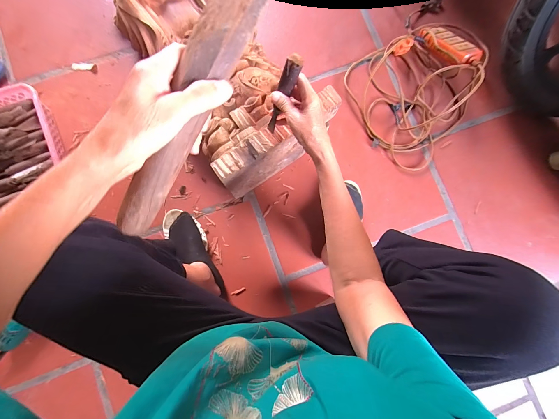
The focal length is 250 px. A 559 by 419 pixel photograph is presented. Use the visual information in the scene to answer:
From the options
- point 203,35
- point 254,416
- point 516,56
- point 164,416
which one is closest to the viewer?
point 164,416

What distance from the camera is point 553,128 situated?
68.7 cm

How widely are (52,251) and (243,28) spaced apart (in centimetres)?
26.7

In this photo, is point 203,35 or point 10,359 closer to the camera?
point 203,35

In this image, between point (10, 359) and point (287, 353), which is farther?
point (10, 359)

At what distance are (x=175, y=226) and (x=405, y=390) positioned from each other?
585mm

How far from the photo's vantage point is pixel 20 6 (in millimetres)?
701

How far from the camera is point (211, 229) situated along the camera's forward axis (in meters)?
0.679

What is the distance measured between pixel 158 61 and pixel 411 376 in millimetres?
357

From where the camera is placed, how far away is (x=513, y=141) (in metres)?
0.719

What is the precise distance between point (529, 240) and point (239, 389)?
0.855 meters

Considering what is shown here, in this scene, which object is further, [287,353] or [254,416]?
[287,353]

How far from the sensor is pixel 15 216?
0.640ft

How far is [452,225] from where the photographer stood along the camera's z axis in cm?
69.9

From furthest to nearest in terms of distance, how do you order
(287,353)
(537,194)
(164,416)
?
(537,194), (287,353), (164,416)

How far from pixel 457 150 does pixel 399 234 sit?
17.09 inches

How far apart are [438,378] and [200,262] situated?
481 millimetres

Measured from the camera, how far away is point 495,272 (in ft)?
0.891

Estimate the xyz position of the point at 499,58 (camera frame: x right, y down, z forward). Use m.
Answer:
(0.552, -0.379, 0.632)

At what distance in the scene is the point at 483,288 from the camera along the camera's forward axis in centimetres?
25.8

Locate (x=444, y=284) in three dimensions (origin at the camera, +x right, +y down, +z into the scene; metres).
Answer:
(0.191, 0.087, 0.292)

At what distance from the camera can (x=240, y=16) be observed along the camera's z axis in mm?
219

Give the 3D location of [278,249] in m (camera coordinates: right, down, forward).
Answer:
(-0.002, 0.109, 0.684)
